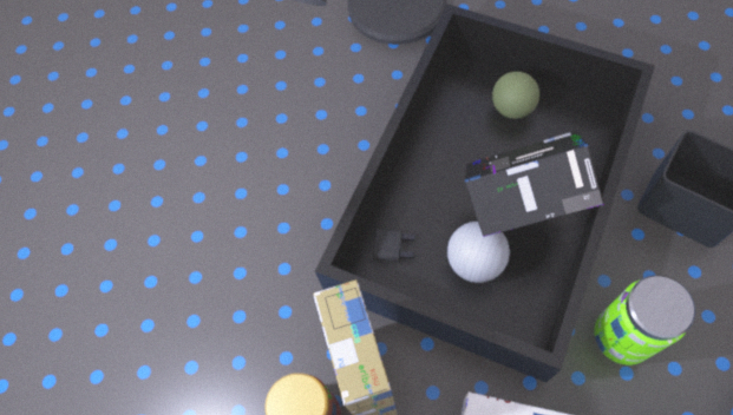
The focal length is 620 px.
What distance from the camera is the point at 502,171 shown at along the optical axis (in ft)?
1.980

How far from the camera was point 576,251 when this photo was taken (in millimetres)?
704

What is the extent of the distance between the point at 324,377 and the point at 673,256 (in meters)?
0.415

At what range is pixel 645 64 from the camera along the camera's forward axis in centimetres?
71.8

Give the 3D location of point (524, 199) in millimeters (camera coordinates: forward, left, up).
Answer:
(608, -156, 8)

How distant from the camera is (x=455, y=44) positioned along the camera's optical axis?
81.9cm

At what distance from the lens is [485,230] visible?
625 mm

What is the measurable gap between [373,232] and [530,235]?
0.599ft

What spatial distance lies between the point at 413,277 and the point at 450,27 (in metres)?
0.321

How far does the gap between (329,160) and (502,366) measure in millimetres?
320

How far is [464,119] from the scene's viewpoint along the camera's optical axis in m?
0.788

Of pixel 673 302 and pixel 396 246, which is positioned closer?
pixel 673 302

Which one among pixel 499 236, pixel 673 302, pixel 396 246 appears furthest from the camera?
pixel 396 246

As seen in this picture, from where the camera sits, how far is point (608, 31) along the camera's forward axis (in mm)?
834

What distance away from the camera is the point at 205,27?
885 mm

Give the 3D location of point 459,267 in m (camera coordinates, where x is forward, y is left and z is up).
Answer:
(0.659, -0.099, -0.063)

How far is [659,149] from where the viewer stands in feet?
2.472

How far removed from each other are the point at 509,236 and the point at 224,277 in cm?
33.2

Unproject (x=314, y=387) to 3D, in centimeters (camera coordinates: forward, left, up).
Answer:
(57.1, 4.7, -16.4)

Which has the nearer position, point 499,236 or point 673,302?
point 673,302

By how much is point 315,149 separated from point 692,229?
1.486 feet

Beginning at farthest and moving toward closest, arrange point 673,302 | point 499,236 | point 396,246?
1. point 396,246
2. point 499,236
3. point 673,302
